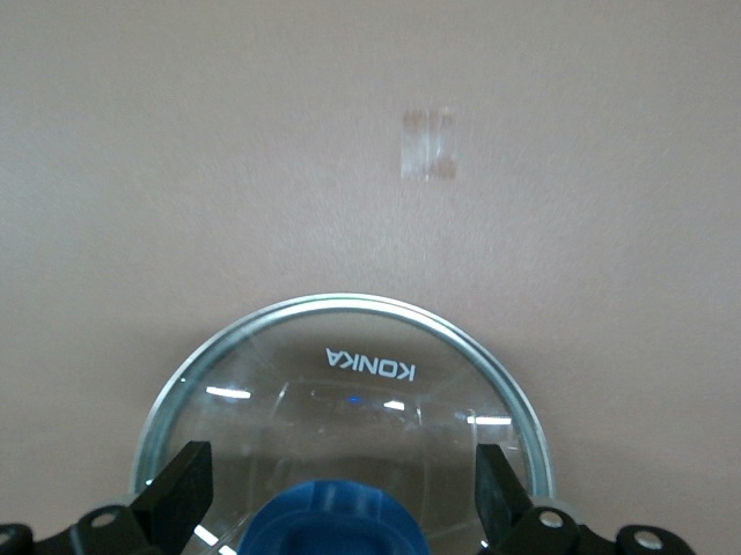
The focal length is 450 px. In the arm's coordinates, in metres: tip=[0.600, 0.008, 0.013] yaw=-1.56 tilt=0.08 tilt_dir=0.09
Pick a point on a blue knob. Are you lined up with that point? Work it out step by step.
Blue knob: pixel (336, 527)
Spot straight below the gripper: (345, 451)
Offset right in the picture: about 0.000 m
Offset up in the picture: about -0.011 m
Picture right, in the arm's axes = (cos(yaw), sin(yaw)) = (cos(-1.56), sin(-1.56)) = (0.011, -1.000)
Picture up, in the arm's axes = (-sin(yaw), cos(yaw)) = (1.000, 0.011)
Move = offset right * picture right + offset up * picture up = 0.000 * (0.011, -1.000) + (-0.011) * (1.000, 0.011) = (-0.011, 0.000) m
New position = tip + move = (0.600, 0.008) + (-0.011, 0.000) = (0.589, 0.008) m
Distance to move = sqrt((-0.011)^2 + 0.000^2) = 0.011 m
Lined up (within 0.02 m)? 0.011 < 0.02, so yes
